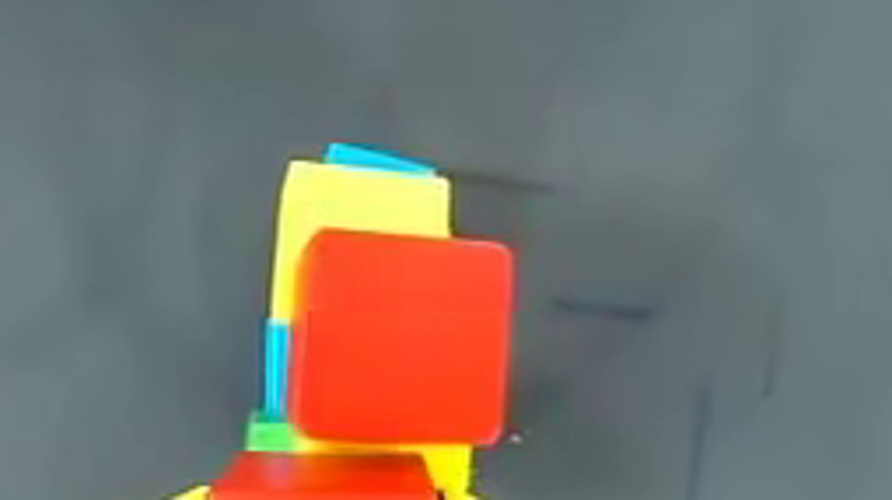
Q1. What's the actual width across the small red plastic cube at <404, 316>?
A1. 0.031 m

